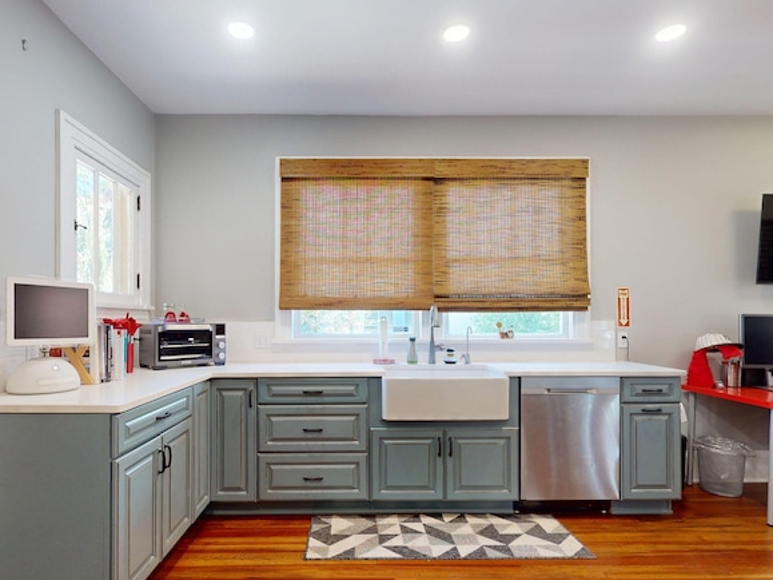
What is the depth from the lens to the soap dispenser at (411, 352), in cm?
316.0
